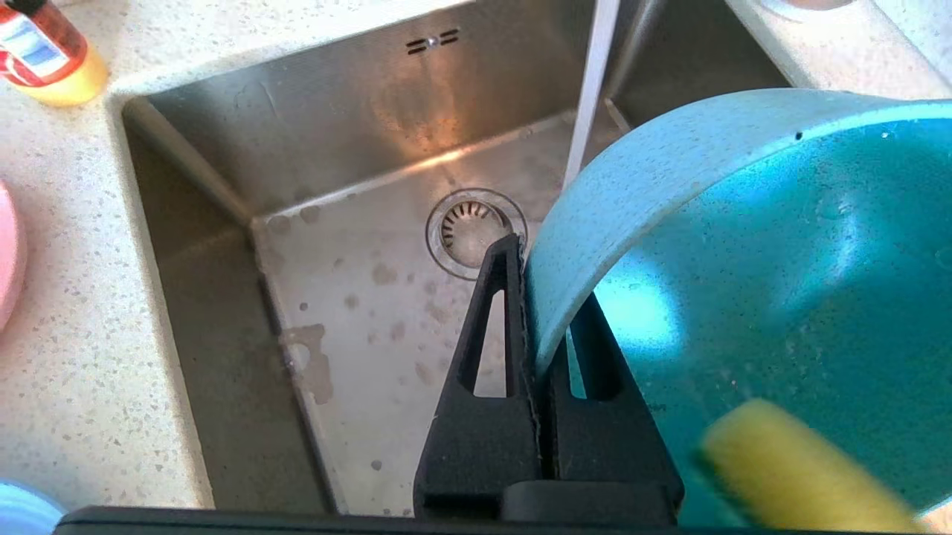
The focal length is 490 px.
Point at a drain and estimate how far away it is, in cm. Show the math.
Pixel: (477, 216)
Opposite edges: (433, 258), (510, 200)
Apparent size = √((510 − 433)² + (258 − 200)²) = 96 px
Physical size ≈ 11.6 cm
Distance = focal length × physical size / apparent size = 490 × 11.6 / 96 = 59.2 cm
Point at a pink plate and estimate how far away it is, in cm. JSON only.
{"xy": [11, 231], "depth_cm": 29.1}
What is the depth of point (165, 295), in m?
0.305
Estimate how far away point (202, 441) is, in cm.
27.9
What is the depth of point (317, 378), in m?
0.487
